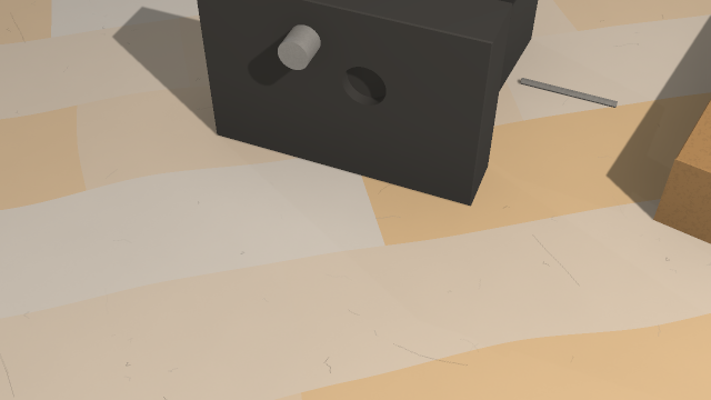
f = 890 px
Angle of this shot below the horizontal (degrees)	46 degrees
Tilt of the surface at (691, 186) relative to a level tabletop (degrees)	90 degrees
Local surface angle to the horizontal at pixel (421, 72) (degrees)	90 degrees
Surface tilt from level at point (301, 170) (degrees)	0 degrees
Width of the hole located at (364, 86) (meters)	0.02m
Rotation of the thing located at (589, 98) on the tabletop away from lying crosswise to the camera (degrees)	23 degrees
